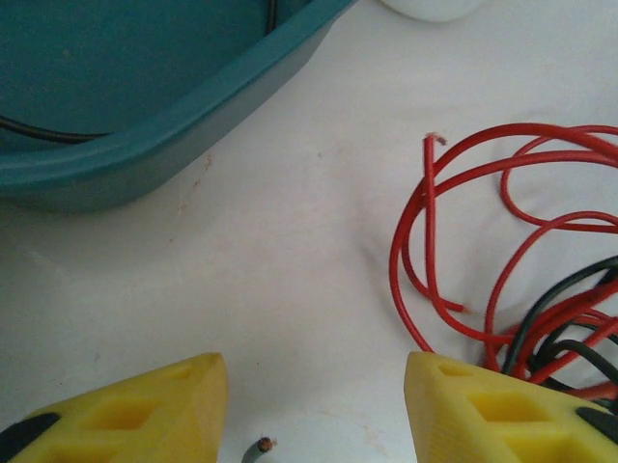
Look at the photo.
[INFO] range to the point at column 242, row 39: 148 mm
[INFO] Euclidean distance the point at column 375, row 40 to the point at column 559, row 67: 115 mm
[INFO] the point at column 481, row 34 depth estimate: 195 mm
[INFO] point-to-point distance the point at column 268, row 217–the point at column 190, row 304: 41 mm
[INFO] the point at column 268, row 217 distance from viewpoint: 140 mm
